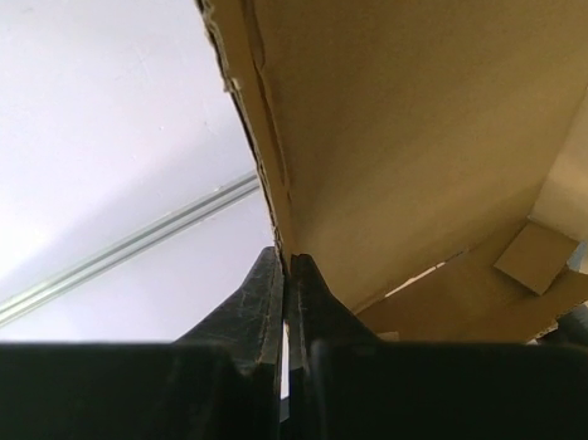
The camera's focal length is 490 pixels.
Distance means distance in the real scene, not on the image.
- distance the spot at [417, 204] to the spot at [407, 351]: 17.5cm
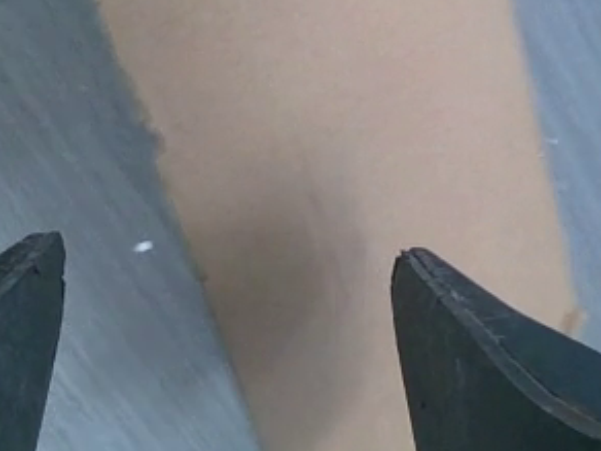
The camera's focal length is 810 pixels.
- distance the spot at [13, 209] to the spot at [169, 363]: 8.2cm
